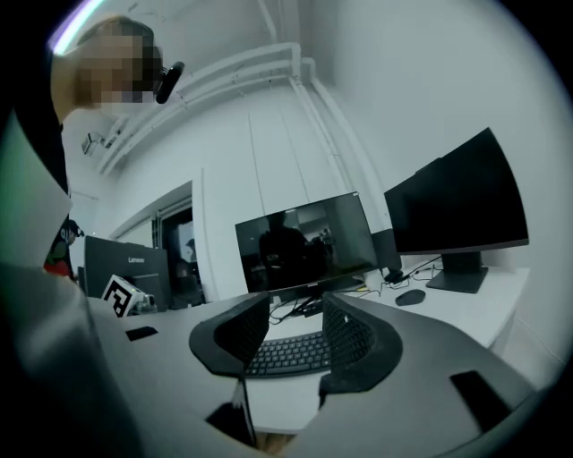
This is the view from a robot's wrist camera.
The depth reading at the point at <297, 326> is 431mm.
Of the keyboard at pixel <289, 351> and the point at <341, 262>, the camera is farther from the point at <341, 262>.
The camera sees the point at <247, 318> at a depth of 77mm.
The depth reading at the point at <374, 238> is 657mm.
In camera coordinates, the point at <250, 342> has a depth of 75mm.
